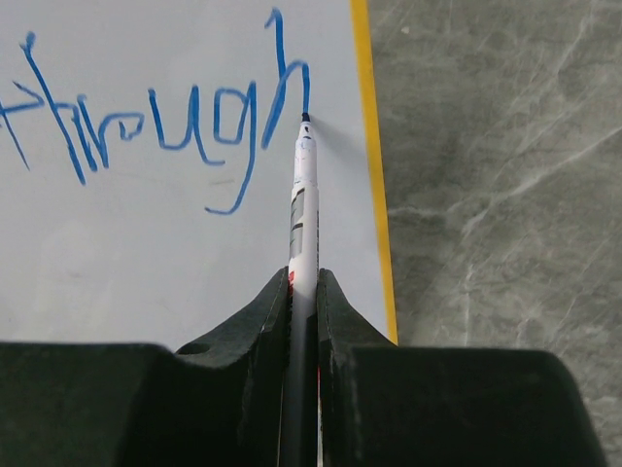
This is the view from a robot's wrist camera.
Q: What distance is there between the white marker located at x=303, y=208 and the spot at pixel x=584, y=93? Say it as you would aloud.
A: Twenty-one centimetres
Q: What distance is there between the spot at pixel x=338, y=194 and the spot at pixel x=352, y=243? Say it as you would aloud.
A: Three centimetres
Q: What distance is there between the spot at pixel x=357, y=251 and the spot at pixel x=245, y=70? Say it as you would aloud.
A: Ten centimetres
